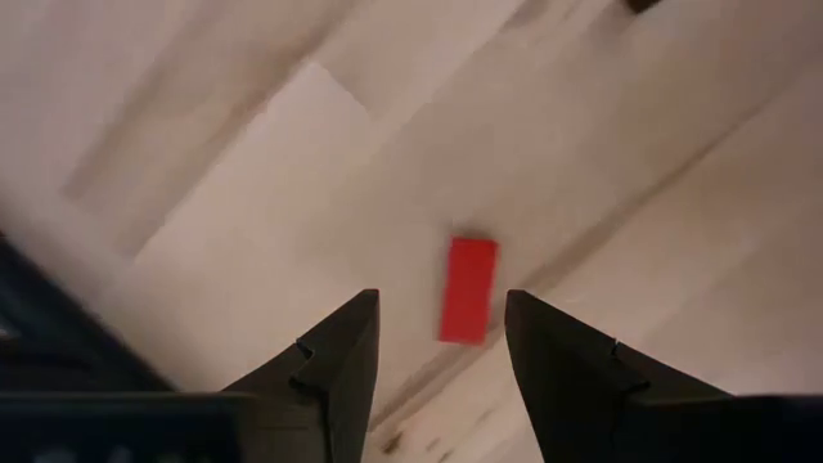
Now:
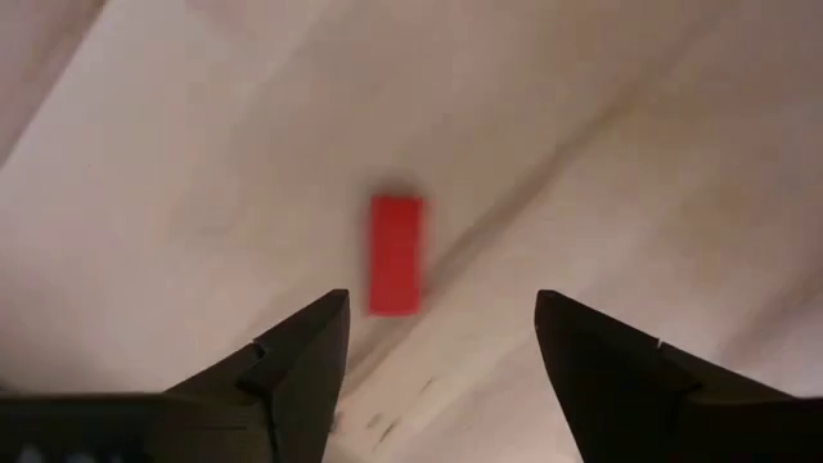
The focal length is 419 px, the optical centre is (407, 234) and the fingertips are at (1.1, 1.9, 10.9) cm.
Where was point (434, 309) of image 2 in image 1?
[497, 343]
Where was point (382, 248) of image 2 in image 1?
[458, 283]
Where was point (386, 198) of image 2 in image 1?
[465, 240]
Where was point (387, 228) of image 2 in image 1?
[463, 266]
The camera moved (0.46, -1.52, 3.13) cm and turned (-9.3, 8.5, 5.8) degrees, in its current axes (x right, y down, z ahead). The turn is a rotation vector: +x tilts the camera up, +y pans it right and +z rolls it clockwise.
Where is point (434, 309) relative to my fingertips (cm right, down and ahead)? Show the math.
Match in image 1: (497, 343)
Lens distortion: small
With the camera's turn undone = (497, 343) rotated by (9.3, -8.5, -5.8) degrees = (439, 265)
Disparity in y = 265 - 309 = -44 px
Pixels from centre = 265 - 234 = 31 px
Depth = (focal length × move down - pixels from centre × move ahead) / disparity = (419 × (-1.52) - 31 × 3.13) / (-44) = (-636.88 - 97.03) / (-44) = -733.91 / (-44) = 16.7 cm
Right of the camera = (x - centre x) × depth / focal length = (434 - 407) × 16.7 / 419 = 1.1 cm
Down from the camera = (y - centre y) × depth / focal length = (309 - 234) × 16.7 / 419 = 3.0 cm
From the fingertips = (right, down, depth) - fingertips = (1.1, 3.0, 16.7) - (1.1, 1.9, 10.9) = (0.0, 1.1, 5.8) cm
Between the fingers? no
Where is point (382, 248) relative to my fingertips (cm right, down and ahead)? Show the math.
Match in image 1: (458, 283)
Lens distortion: small
With the camera's turn undone = (458, 283) rotated by (9.3, -8.5, -5.8) degrees = (397, 212)
Disparity in y = 212 - 248 = -36 px
Pixels from centre = 212 - 234 = -22 px
Depth = (focal length × move down - pixels from centre × move ahead) / disparity = (419 × (-1.52) - (-22) × 3.13) / (-36) = (-636.88 - (-68.86)) / (-36) = -568.02 / (-36) = 15.8 cm
Right of the camera = (x - centre x) × depth / focal length = (382 - 407) × 15.8 / 419 = -0.9 cm
Down from the camera = (y - centre y) × depth / focal length = (248 - 234) × 15.8 / 419 = 0.5 cm
From the fingertips = (right, down, depth) - fingertips = (-0.9, 0.5, 15.8) - (1.1, 1.9, 10.9) = (-2.0, -1.4, 4.9) cm
Between the fingers? no
